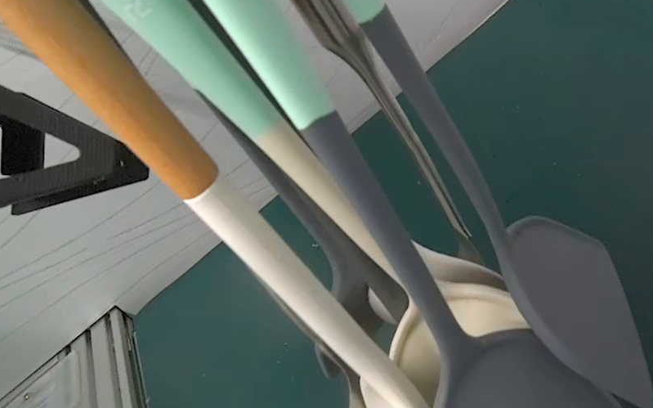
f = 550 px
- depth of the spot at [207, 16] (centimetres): 15.4
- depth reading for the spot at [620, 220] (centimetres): 44.1
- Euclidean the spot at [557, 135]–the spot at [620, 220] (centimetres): 13.6
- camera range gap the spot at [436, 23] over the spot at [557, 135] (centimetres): 22.2
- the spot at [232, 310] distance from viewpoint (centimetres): 63.5
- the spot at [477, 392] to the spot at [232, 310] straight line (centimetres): 44.5
